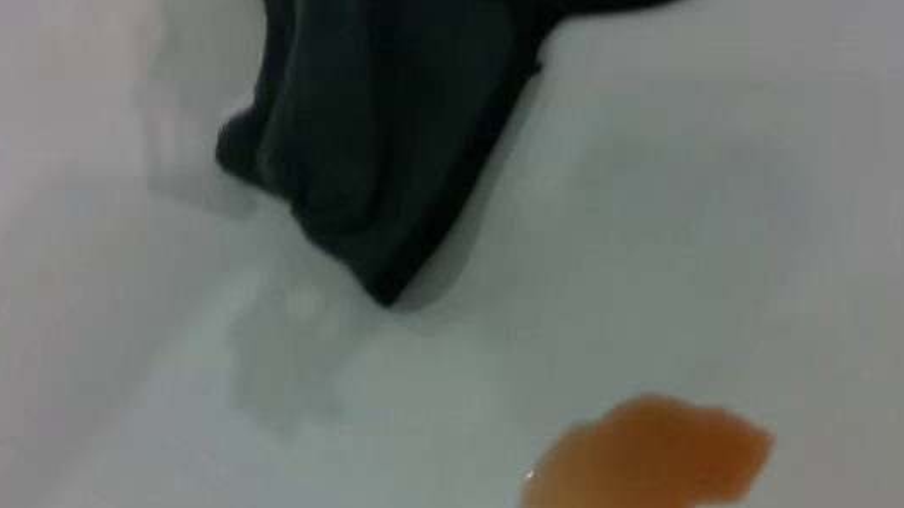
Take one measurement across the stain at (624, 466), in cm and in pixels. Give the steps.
True span ≈ 5.8 cm
Edges: (528, 476), (771, 452)
Span in the image = √((771 − 528)² + (476 − 452)²) = 244 px
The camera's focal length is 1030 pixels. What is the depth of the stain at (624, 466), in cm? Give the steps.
Distance = focal length × true span ÷ span in the image = 1030 × 5.8 ÷ 244 = 24.5 cm
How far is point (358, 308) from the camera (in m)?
0.287
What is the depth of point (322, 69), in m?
0.275
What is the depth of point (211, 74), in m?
0.333
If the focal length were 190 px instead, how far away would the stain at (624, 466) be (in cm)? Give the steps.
Distance = focal length × true span ÷ span in the image = 190 × 5.8 ÷ 244 = 4.5 cm
